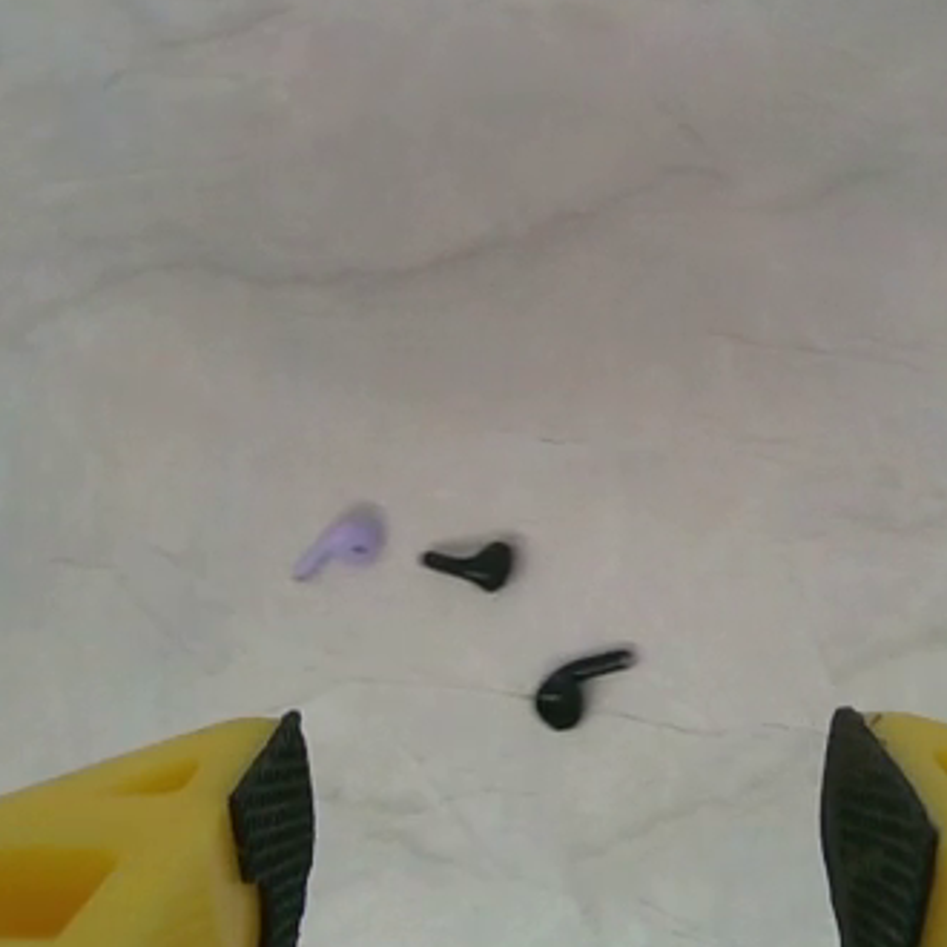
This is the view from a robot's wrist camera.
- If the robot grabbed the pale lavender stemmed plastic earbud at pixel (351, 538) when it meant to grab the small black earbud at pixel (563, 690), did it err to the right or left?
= left
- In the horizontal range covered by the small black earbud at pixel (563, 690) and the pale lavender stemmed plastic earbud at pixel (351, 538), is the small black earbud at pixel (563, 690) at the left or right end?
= right
